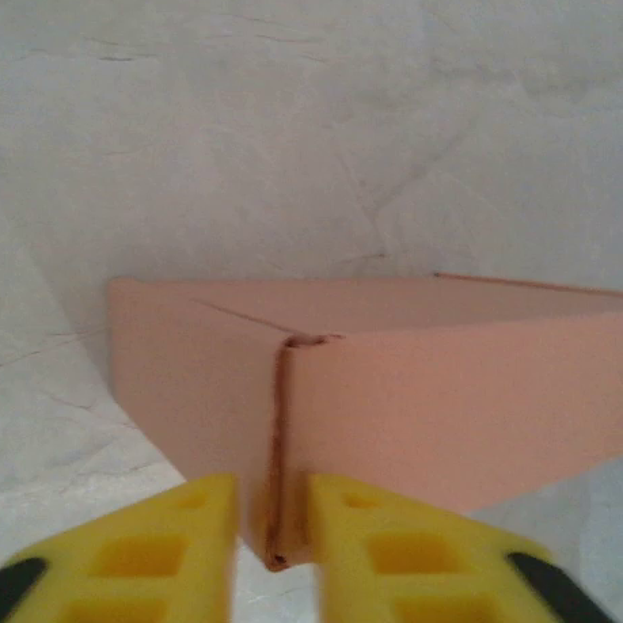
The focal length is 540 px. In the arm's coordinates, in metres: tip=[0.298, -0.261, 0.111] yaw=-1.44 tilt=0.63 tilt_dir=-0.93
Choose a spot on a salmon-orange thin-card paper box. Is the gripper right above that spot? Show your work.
Salmon-orange thin-card paper box: at (458, 392)
Where the gripper would land: (272, 500)
Offset right in the picture ≈ 0.041 m
Offset up in the picture ≈ 0.014 m
Picture right, in the arm's axes = (cos(yaw), sin(yaw)) = (cos(-1.44), sin(-1.44)) = (0.130, -0.991)
Picture up, in the arm's axes = (-sin(yaw), cos(yaw)) = (0.991, 0.130)
Move = offset right * picture right + offset up * picture up = 0.041 * (0.130, -0.991) + 0.014 * (0.991, 0.130) = (0.019, -0.039) m
New position = tip + move = (0.298, -0.261) + (0.019, -0.039) = (0.317, -0.300) m
Length of the move = sqrt(0.019^2 + (-0.039)^2) = 0.043 m
Lined up (within 0.02 m)? 0.043 >= 0.02, so no
